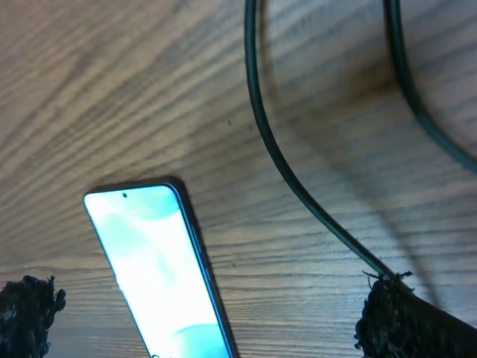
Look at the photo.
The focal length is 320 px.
Prompt: Which way is the phone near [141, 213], left or right of the gripper jaws? Reply in plain English.
Response: Left, judging by the image.

Prompt: What distance is the phone from the camera at? Reply in plain English.
Response: Estimated at 20 cm.

